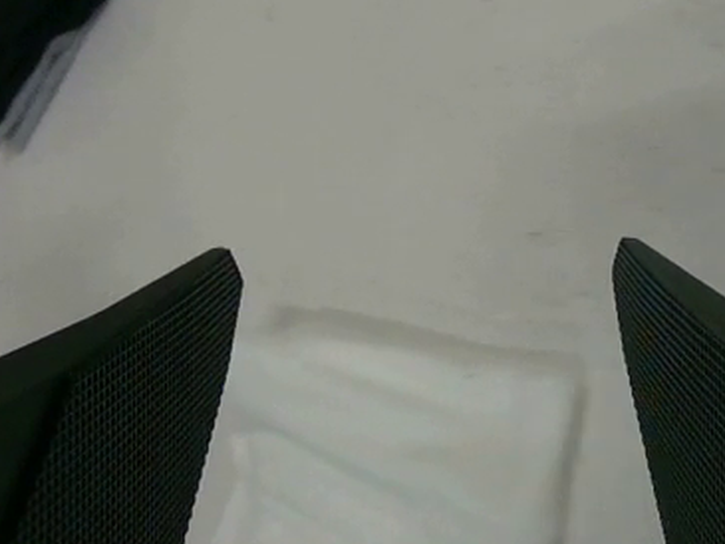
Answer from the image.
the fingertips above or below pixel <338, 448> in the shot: Above
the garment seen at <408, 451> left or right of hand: Left
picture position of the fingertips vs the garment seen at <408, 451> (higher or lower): Higher
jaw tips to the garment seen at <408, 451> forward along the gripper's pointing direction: 3cm
